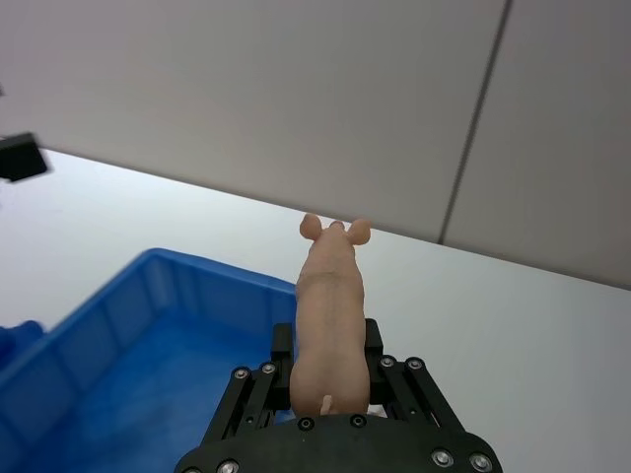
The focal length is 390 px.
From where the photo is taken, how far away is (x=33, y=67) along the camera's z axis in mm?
606

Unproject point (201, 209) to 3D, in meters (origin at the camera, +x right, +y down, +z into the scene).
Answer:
(-0.161, -0.039, 0.556)

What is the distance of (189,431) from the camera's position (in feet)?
0.976

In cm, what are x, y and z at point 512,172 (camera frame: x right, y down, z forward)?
(22.7, -7.3, 44.3)

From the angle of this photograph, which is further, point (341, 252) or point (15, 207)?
point (15, 207)

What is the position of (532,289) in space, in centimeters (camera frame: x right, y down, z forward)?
(25.6, 6.1, 45.2)

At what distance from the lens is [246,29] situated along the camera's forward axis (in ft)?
1.524

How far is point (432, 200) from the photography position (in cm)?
49.8

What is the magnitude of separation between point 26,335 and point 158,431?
14.9 cm

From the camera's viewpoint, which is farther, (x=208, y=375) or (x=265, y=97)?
(x=265, y=97)

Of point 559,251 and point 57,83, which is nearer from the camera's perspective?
point 559,251

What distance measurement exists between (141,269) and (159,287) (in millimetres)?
35

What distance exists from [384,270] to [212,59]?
1.144 feet

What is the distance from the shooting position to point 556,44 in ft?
1.197

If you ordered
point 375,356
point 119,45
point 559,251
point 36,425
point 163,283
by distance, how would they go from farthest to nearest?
point 119,45, point 559,251, point 163,283, point 36,425, point 375,356

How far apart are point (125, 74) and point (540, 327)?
0.629 meters

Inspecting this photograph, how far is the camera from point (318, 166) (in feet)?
1.742

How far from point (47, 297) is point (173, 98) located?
312 millimetres

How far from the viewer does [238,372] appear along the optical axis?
5.77 inches

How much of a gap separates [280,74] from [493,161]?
0.904ft

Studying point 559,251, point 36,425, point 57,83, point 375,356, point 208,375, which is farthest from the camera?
point 57,83

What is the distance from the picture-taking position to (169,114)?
57.4 cm

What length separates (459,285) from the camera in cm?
45.3
